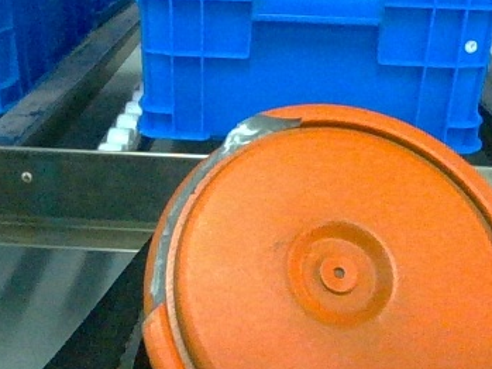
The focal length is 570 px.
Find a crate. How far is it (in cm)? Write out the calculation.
Location: (264, 17)
Opposite edges: (142, 27), (489, 43)
Apparent span = √((489 − 142)² + (43 − 27)²) = 347 px
Actual span ≈ 28.0 cm
Depth = focal length × actual span ÷ apparent span = 570 × 28.0 ÷ 347 = 46.0 cm
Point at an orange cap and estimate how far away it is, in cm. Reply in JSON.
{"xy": [344, 292], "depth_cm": 6.4}
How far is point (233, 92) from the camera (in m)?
0.482
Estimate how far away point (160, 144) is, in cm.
55.4
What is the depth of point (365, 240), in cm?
6.6
